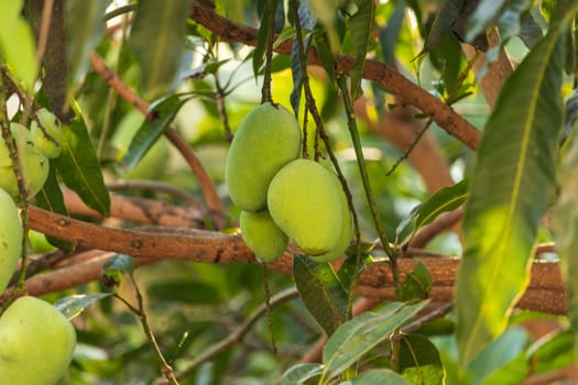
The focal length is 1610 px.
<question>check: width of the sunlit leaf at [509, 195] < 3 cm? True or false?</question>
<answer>false</answer>
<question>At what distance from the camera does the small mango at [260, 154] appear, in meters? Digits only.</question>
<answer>1.351</answer>
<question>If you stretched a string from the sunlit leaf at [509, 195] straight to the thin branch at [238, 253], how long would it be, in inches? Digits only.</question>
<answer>20.5</answer>
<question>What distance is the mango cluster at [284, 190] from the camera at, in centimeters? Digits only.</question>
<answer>131.2</answer>
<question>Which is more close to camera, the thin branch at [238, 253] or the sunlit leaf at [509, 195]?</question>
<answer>sunlit leaf</answer>
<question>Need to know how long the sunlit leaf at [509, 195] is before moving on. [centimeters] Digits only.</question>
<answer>23.2</answer>
